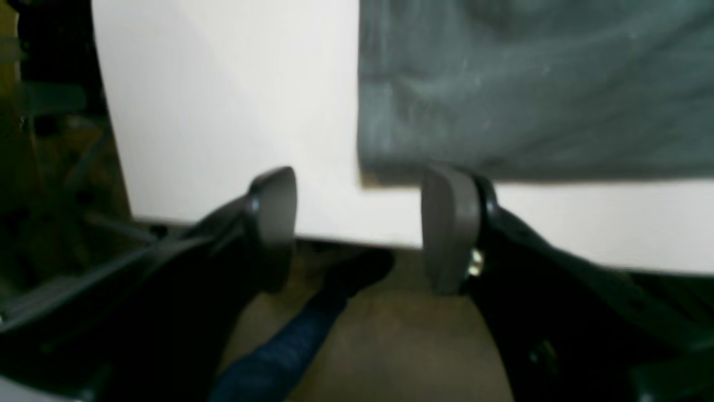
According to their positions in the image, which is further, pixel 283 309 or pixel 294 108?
pixel 283 309

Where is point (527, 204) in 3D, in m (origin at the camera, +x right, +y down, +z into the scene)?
(0.092, 0.000, 0.169)

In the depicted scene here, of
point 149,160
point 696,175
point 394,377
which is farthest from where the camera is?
point 394,377

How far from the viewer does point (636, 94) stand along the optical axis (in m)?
0.145

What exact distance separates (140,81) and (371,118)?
0.166 metres

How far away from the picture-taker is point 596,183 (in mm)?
158

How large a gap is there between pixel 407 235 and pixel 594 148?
0.110 meters

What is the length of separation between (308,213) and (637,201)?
0.186 meters

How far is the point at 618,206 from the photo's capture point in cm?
15.8

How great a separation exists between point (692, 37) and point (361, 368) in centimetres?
121.0

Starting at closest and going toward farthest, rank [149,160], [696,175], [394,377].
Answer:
[696,175] → [149,160] → [394,377]

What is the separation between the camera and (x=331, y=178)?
0.636 ft

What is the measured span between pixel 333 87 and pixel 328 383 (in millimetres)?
1259

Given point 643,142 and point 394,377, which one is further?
point 394,377

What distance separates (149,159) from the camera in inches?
8.81

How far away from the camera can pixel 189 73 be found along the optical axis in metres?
0.198

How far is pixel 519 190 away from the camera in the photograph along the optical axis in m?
0.168

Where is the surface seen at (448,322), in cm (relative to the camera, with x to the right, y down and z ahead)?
(27.9, 39.0, 99.4)

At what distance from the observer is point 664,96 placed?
142 mm

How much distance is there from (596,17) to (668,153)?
0.076 m

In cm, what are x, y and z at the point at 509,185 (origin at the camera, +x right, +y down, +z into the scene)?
(8.1, -1.0, 16.8)

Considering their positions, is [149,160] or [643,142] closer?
[643,142]

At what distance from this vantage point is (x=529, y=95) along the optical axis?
0.156m
